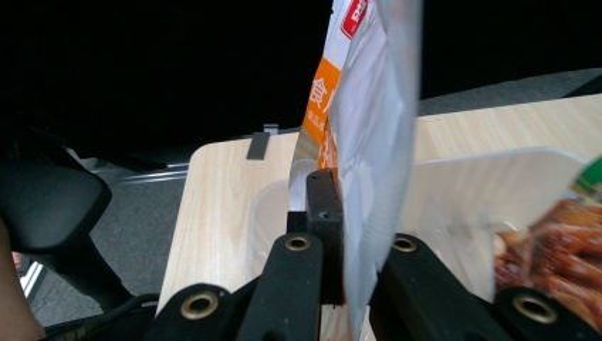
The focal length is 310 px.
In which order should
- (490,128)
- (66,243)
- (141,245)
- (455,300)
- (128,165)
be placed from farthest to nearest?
(128,165) → (141,245) → (490,128) → (66,243) → (455,300)

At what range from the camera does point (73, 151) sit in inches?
45.34

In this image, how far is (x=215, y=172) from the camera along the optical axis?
0.363 metres

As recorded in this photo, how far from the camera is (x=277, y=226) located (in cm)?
24.3

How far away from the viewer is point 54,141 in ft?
3.384

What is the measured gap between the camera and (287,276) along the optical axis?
2.40 inches

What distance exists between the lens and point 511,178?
243 millimetres

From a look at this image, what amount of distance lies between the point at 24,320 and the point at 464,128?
0.443 m

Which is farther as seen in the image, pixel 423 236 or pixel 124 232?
pixel 124 232

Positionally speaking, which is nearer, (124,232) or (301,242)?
(301,242)

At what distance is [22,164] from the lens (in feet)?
1.039

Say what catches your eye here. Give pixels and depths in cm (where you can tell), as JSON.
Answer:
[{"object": "bag", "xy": [369, 128]}, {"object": "container", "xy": [460, 192], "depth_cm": 25.1}]

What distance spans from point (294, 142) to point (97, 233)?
107.2 centimetres

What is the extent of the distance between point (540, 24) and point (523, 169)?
92.3cm

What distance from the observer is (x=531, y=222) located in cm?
26.4

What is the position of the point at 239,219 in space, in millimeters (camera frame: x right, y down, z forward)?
(-64, 51, 320)

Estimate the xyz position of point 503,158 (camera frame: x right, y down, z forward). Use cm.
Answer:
(14.9, -0.9, 22.6)

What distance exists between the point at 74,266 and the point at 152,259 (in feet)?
2.308
